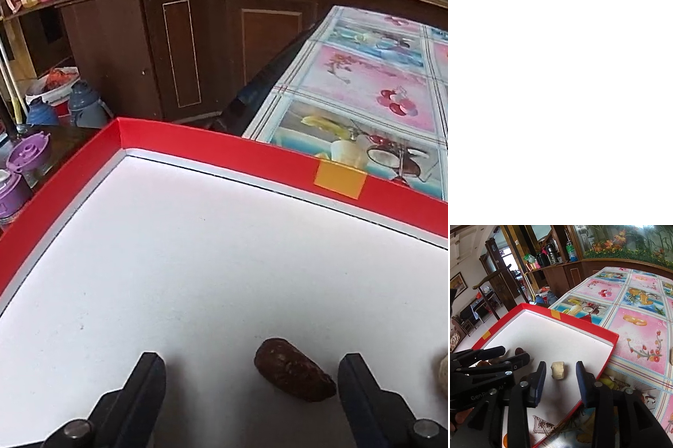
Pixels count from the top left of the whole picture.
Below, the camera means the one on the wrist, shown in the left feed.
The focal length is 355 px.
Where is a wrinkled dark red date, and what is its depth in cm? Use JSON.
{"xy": [293, 377], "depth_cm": 11.9}
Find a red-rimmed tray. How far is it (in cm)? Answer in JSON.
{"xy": [394, 196], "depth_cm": 16.5}
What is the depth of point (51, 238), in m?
0.16
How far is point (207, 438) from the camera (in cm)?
11.8
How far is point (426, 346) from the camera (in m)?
0.14
